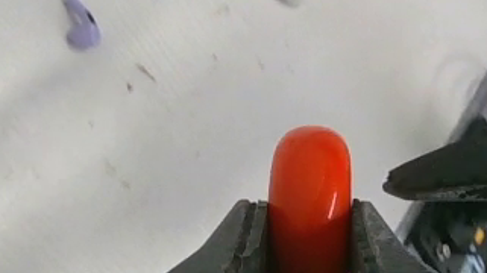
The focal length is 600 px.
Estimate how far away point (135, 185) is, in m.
0.352
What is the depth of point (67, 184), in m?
0.323
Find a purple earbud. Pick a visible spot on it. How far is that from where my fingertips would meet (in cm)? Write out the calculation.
Where the fingertips would meet: at (310, 214), depth ≈ 14.9 cm
Purple earbud: at (85, 34), depth ≈ 34.1 cm
Ahead = object depth - fingertip depth = 34.1 - 14.9 = 19.2 cm
Right of the fingertips ≈ -12.9 cm
Down from the fingertips ≈ -8.0 cm
Total distance = sqrt(ahead^2 + right^2 + down^2) = sqrt(19.2^2 + (-12.9)^2 + (-8.0)^2) = 24.5 cm
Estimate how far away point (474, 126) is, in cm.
64.4
